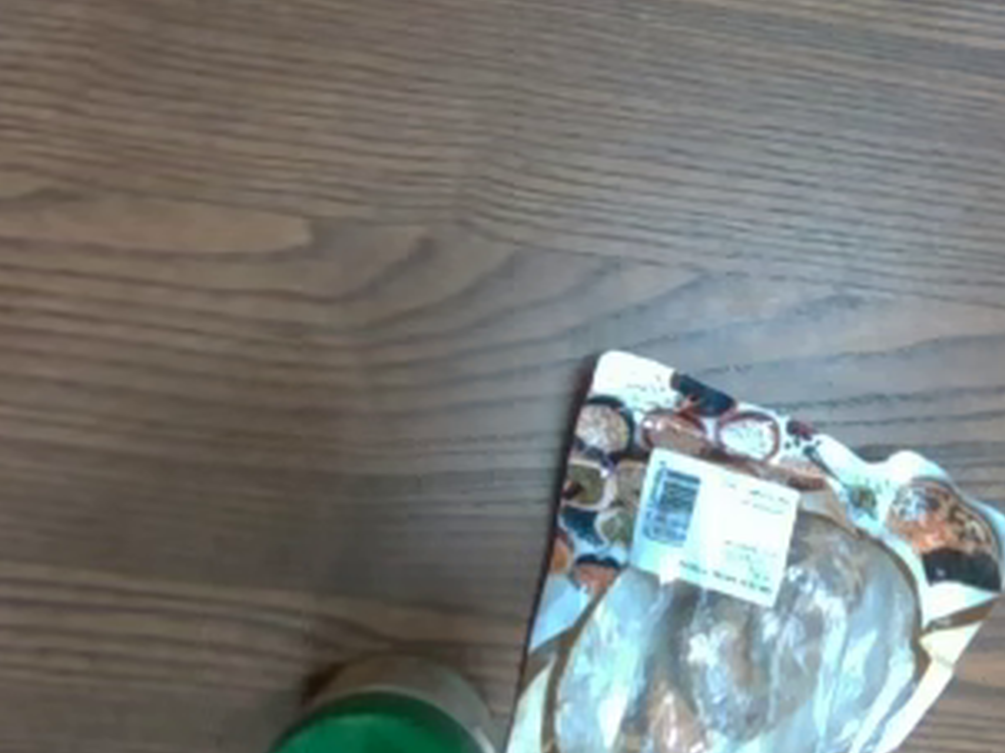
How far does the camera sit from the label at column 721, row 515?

34.0 centimeters

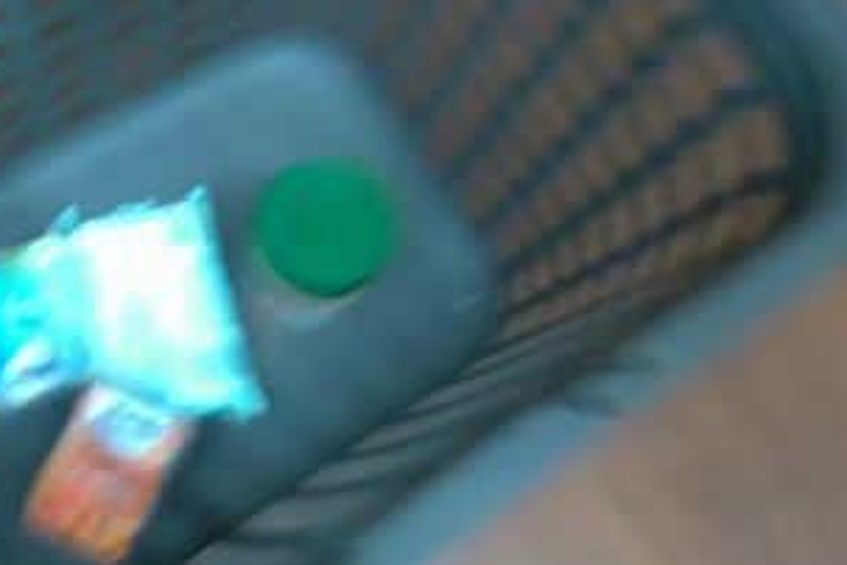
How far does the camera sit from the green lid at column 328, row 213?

43.5 centimeters

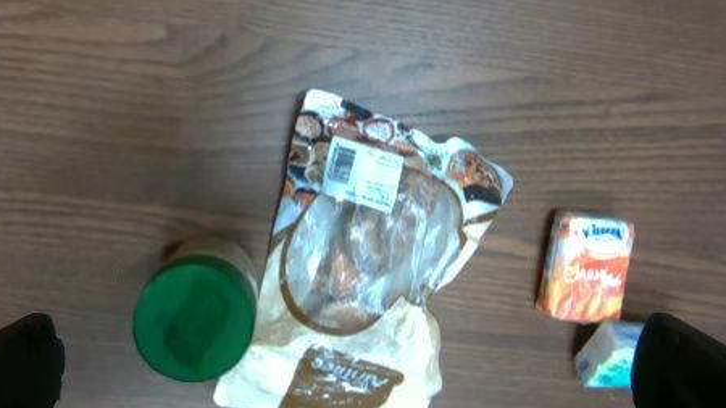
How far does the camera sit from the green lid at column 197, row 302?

28.1 centimeters

